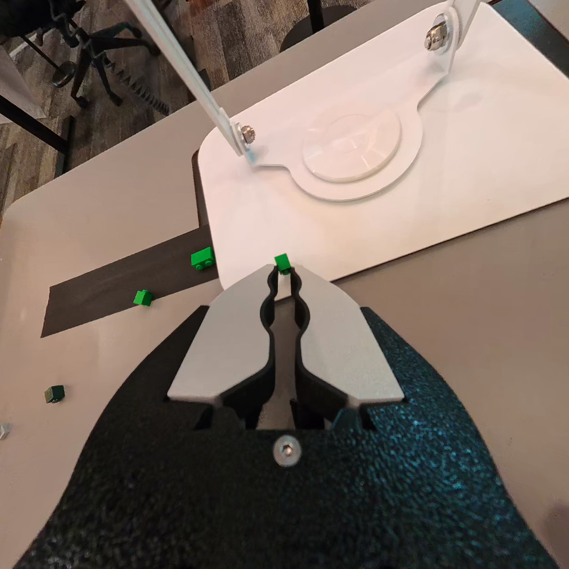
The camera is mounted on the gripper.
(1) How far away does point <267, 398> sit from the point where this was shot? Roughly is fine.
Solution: The camera is 3 inches from point <267, 398>.
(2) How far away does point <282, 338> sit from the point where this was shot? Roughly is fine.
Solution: The camera is 6 inches from point <282, 338>.
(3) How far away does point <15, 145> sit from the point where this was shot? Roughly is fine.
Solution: The camera is 75 inches from point <15, 145>.
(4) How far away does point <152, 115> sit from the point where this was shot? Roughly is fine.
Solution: The camera is 56 inches from point <152, 115>.
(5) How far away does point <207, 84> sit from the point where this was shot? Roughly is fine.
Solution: The camera is 51 inches from point <207, 84>.
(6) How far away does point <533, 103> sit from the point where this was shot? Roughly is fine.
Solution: The camera is 5 inches from point <533, 103>.
